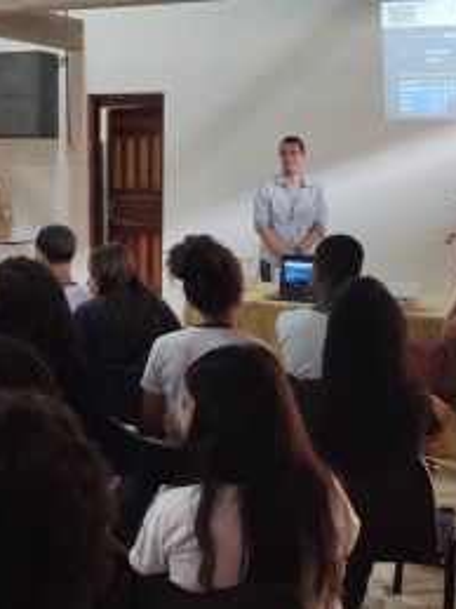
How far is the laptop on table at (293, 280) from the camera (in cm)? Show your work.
Edge pixels: (295, 255), (295, 301)
Real size ≈ 22.8 cm
Apparent size = 301 − 255 = 46 px
Focal length ≈ 970 px
Depth = focal length × real size / apparent size = 970 × 22.8 / 46 = 480.8 cm
